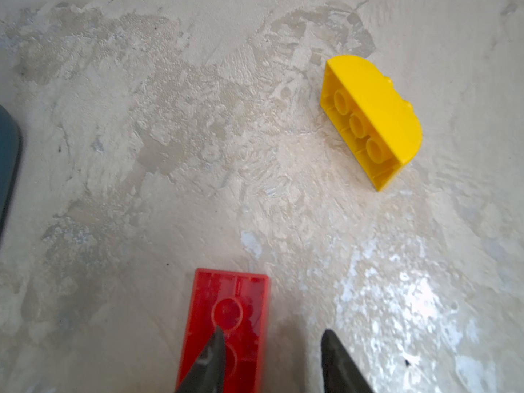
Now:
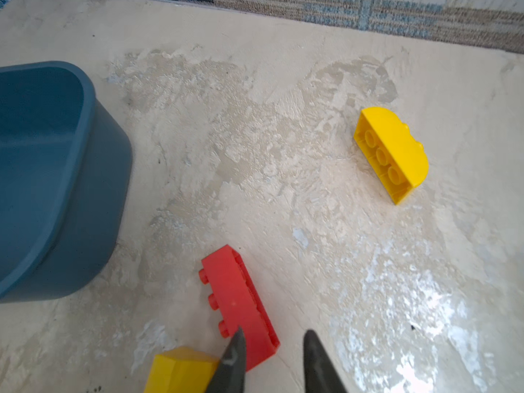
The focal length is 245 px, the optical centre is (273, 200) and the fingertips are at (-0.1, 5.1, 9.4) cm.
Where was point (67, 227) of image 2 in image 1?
out of view
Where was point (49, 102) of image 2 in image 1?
out of view
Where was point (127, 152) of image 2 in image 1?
[13, 138]
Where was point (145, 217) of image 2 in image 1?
[36, 228]
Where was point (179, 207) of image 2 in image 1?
[84, 211]
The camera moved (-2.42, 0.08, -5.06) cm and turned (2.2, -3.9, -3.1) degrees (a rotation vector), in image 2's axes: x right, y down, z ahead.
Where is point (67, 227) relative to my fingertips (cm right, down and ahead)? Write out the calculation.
Same point in image 1: out of view, so can't triangulate
Depth by eye ≈ 14.4 cm
Right of the camera = (x - centre x) * depth / focal length = (67 - 273) * 14.4 / 245 = -12.1 cm
Down from the camera = (y - centre y) * depth / focal length = (227 - 200) * 14.4 / 245 = 1.6 cm
Offset = (right, down, depth) - fingertips = (-12.1, 1.6, 14.4) - (-0.1, 5.1, 9.4) = (-12.0, -3.5, 5.0) cm
Is that point where the fingertips would close? no
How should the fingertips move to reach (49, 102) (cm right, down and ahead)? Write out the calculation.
Same point in image 1: out of view, so can't triangulate
Depth by eye ≈ 20.7 cm
Right of the camera ≈ -18.9 cm
Down from the camera ≈ -7.8 cm
Offset = (right, down, depth) - fingertips = (-18.9, -7.8, 20.7) - (-0.1, 5.1, 9.4) = (-18.8, -12.9, 11.3) cm
Is that point where the fingertips would close? no
